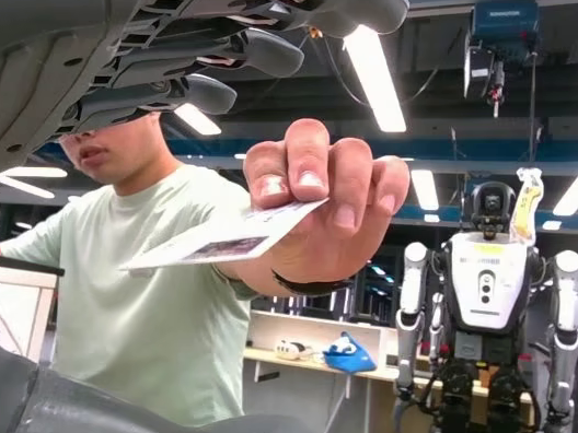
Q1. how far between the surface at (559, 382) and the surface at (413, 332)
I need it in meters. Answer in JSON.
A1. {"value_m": 0.51}

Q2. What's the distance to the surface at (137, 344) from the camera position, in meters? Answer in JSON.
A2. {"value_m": 0.71}

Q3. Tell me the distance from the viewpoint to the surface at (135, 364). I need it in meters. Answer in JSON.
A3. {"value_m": 0.71}

